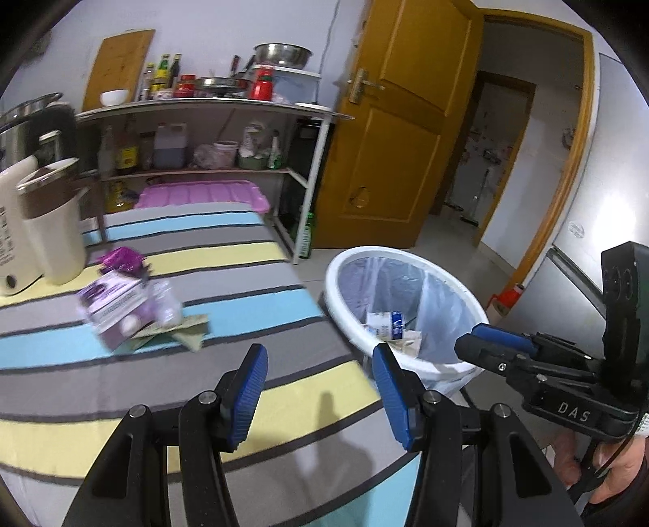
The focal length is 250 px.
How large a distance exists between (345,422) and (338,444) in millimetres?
19

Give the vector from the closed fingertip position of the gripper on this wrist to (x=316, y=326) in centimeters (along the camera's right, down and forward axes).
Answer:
(-0.5, 0.7, 10.9)

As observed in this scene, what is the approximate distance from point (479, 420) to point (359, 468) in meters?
0.11

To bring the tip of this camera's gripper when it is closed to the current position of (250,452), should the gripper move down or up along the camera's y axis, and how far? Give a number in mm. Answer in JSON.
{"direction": "down", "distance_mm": 77}

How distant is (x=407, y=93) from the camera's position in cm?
92.5

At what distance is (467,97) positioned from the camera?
101.1cm

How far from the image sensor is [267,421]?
6.07 inches

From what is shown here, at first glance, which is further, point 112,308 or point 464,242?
point 464,242

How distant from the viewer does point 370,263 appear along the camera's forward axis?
0.40 meters

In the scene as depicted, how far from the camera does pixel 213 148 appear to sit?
93.4 cm

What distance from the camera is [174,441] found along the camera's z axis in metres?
0.06

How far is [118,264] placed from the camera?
0.618 feet

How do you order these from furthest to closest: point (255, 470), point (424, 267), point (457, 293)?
point (424, 267) → point (457, 293) → point (255, 470)

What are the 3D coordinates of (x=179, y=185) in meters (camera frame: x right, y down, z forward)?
(-0.638, -0.438, 0.926)

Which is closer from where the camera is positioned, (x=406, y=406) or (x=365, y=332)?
(x=406, y=406)

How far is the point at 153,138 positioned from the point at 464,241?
2.75m

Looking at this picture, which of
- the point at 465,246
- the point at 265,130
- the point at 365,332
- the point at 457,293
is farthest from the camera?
the point at 465,246

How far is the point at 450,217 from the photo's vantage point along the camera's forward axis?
9.444 feet

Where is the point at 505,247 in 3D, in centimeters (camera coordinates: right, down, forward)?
(182.8, -35.6, 196.5)

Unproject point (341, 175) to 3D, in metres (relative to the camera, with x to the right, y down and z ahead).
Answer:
(0.099, -0.527, 1.139)

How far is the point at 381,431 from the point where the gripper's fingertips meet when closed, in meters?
0.10

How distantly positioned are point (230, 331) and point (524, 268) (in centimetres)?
132.5

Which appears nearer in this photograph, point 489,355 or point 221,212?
point 489,355

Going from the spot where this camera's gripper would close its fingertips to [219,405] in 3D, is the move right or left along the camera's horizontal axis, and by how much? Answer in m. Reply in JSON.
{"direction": "left", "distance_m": 0.034}

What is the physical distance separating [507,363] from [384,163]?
1280mm

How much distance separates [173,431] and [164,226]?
0.35 meters

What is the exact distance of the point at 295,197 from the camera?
4.006ft
